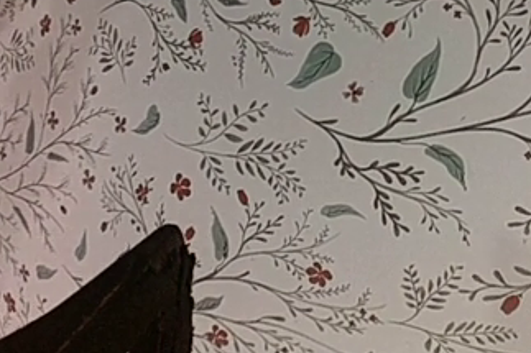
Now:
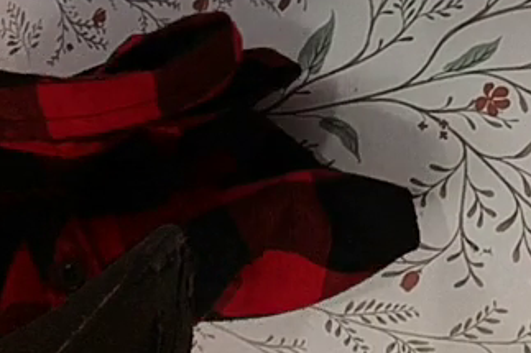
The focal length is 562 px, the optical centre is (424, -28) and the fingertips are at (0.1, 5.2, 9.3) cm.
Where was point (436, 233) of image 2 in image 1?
out of view
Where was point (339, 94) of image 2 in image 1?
[446, 122]
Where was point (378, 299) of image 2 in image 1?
[478, 321]
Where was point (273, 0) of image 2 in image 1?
[377, 26]
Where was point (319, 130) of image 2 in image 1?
[425, 158]
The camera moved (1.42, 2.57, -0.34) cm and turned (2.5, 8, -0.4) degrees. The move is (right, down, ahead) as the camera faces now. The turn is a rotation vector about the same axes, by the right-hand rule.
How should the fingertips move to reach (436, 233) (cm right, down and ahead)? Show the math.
In image 1: out of view, so can't triangulate
Depth: about 23.8 cm
Right of the camera: about 0.6 cm
Down from the camera: about 12.0 cm
From the fingertips = (right, down, depth) - fingertips = (0.6, 12.0, 23.8) - (0.1, 5.2, 9.3) = (0.5, 6.8, 14.5) cm
Would closing now pinch that exact spot? no
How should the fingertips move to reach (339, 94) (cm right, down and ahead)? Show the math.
In image 1: (446, 122)
Lens distortion: small
Corrected for the turn = (446, 122) rotated by (-2.5, -8, 0.4) degrees = (366, 149)
Disparity in y = 149 - 94 = 55 px
Pixels from centre = 149 - (-28) = 177 px
Depth = (focal length * move down - pixels from centre * move ahead) / disparity = (562 * 2.57 - 177 * (-0.34)) / 55 = (1444.34 - (-60.18)) / 55 = 1504.52 / 55 = 27.4 cm
Right of the camera: about -4.2 cm
Down from the camera: about 6.1 cm
From the fingertips = (right, down, depth) - fingertips = (-4.2, 6.1, 27.4) - (0.1, 5.2, 9.3) = (-4.3, 0.9, 18.1) cm
Would closing now pinch that exact spot? no
